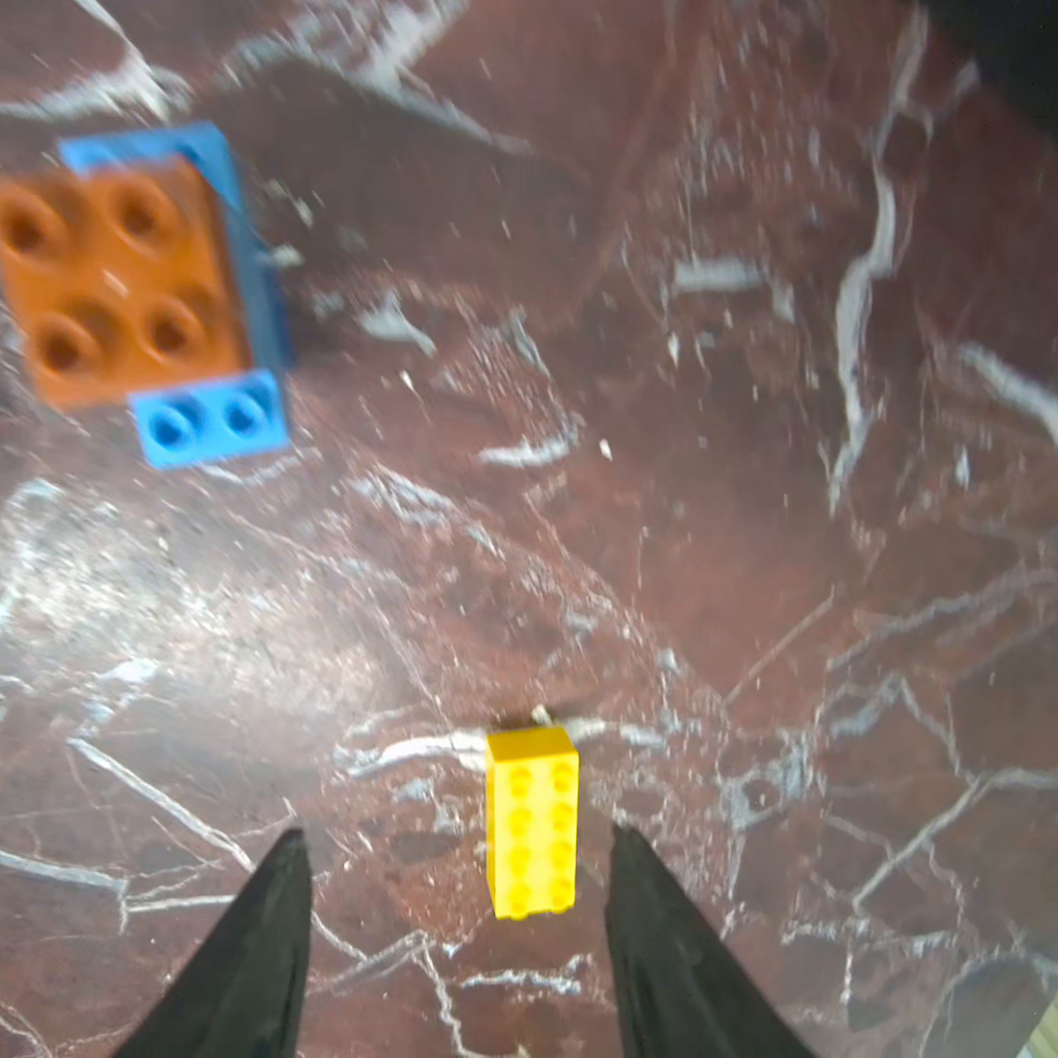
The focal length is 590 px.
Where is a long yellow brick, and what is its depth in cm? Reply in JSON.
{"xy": [532, 825], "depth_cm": 22.3}
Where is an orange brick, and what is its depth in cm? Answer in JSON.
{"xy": [115, 285], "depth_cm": 9.3}
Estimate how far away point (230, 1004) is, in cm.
6.3
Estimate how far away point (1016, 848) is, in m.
0.300
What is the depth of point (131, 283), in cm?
9.4
